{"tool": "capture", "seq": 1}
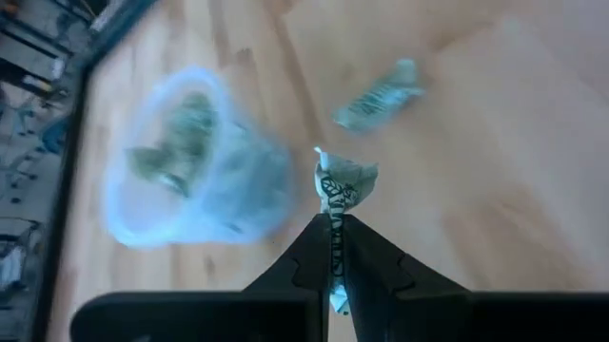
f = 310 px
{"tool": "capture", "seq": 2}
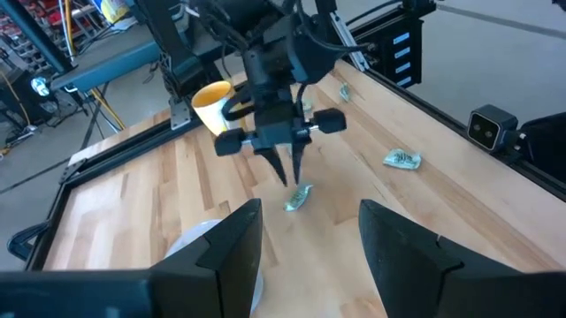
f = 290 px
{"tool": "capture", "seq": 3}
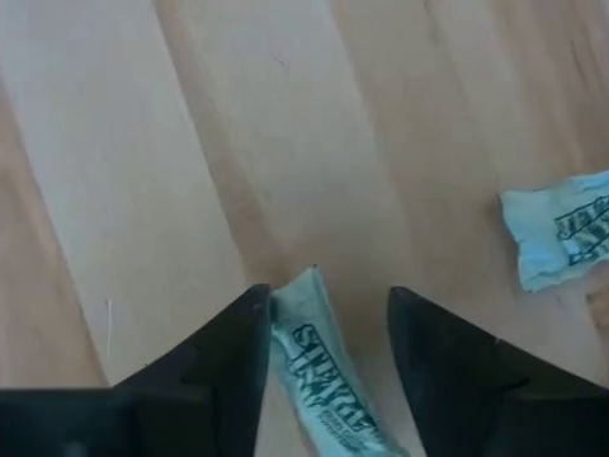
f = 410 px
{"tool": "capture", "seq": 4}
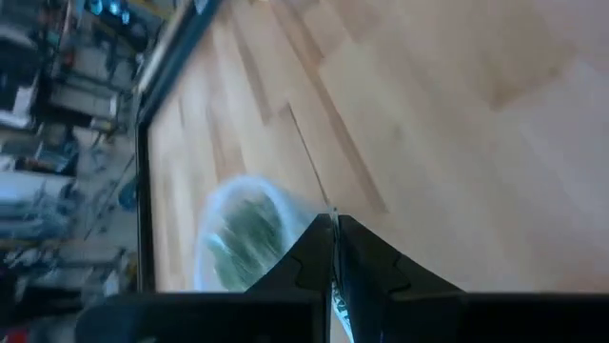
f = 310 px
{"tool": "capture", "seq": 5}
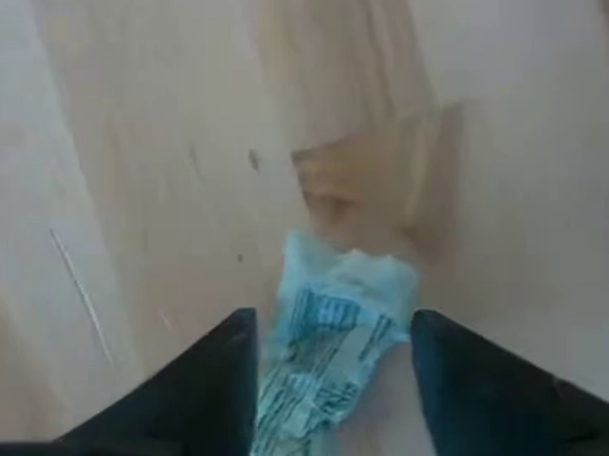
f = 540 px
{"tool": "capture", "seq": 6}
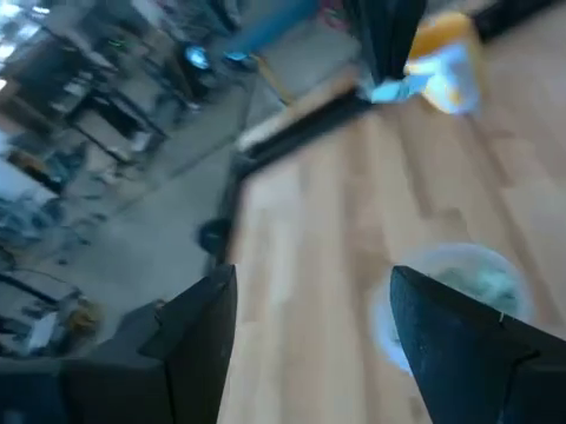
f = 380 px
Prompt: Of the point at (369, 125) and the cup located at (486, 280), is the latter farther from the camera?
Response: no

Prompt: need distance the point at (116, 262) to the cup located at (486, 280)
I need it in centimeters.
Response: 335.8 cm

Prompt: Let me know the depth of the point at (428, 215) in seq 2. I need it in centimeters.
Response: 35.1 cm

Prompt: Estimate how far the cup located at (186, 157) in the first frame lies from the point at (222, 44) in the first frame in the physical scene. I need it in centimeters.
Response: 21.9 cm

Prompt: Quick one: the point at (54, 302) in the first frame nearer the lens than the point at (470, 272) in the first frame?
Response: no

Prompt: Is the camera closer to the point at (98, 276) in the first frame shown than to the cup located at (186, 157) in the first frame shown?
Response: no

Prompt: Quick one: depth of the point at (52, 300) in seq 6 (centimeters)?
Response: 306.2 cm

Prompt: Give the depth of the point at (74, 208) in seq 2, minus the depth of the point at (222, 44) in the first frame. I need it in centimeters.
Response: 26.7 cm

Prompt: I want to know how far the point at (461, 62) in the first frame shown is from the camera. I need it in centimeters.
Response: 17.8 cm

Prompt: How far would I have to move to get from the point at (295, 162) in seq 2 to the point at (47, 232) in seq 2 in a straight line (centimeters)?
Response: 51.7 cm

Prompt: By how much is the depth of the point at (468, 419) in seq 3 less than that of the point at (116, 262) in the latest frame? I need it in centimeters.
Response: 314.8 cm

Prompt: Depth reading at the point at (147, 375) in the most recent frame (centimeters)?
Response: 5.2 cm

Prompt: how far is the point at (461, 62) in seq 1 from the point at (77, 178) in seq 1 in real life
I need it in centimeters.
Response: 52.1 cm

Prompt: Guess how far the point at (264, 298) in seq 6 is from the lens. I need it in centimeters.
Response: 52.0 cm

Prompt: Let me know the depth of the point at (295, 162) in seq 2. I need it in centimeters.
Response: 42.4 cm

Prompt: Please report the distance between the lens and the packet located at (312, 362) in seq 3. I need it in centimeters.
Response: 10.8 cm

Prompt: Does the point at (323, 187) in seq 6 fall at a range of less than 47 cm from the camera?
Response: no

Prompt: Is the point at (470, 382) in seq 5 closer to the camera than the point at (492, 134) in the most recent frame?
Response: yes

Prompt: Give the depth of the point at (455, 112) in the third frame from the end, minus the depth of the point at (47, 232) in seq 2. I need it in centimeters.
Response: -36.3 cm

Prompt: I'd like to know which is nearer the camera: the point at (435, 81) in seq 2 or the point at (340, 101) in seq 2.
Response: the point at (340, 101) in seq 2

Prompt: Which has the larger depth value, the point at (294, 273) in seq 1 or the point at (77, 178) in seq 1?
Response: the point at (77, 178) in seq 1

